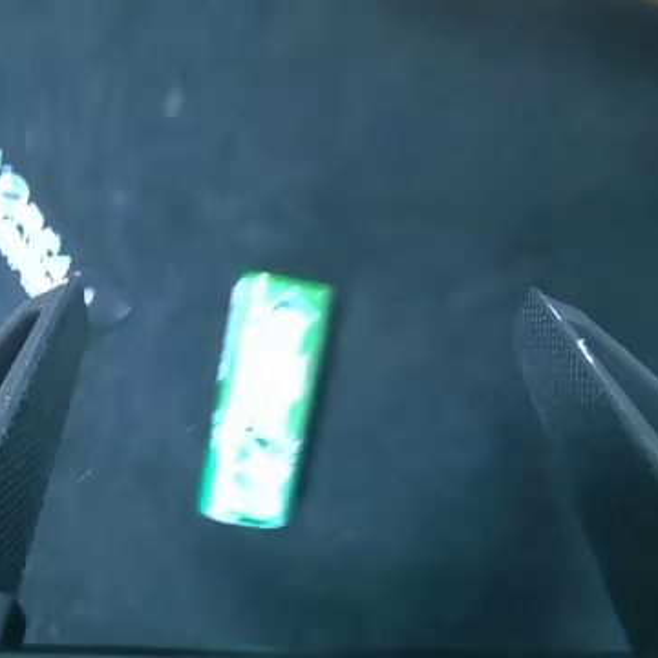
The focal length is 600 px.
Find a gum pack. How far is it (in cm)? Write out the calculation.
Pixel: (267, 397)
Edge pixels: (242, 525), (287, 276)
Size in the image = √((287 − 242)² + (525 − 276)²) = 253 px
Actual size ≈ 8.5 cm
Distance = focal length × actual size / size in the image = 600 × 8.5 / 253 = 20.2 cm
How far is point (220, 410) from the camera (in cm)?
19.9
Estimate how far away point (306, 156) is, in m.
0.201
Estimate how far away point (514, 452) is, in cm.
21.2
